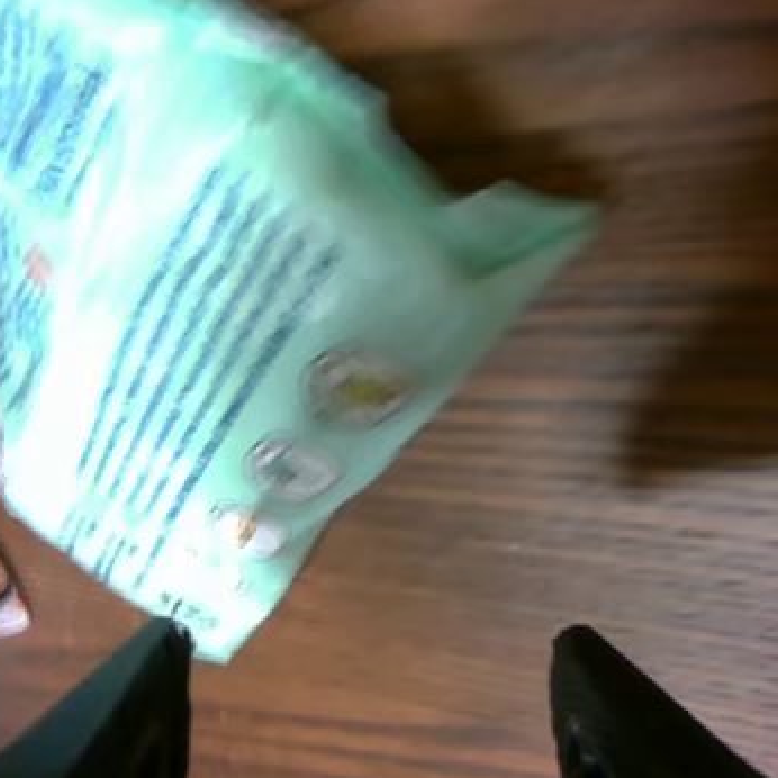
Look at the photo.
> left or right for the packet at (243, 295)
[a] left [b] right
[a] left
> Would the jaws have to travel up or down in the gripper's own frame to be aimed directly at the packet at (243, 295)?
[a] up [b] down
[a] up
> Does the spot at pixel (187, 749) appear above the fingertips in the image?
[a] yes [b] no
[b] no
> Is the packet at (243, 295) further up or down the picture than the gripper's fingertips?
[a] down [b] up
[b] up
